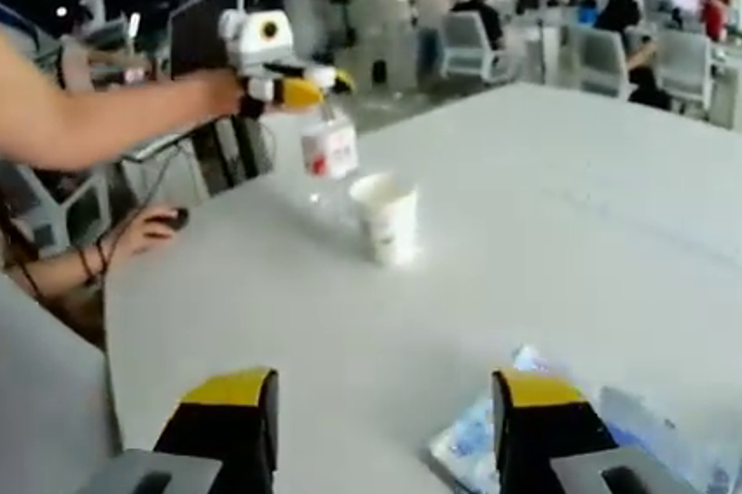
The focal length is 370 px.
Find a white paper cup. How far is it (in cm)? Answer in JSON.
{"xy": [383, 199], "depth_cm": 39.3}
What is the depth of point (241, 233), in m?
0.502
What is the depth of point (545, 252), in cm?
37.2
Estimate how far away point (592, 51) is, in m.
1.881
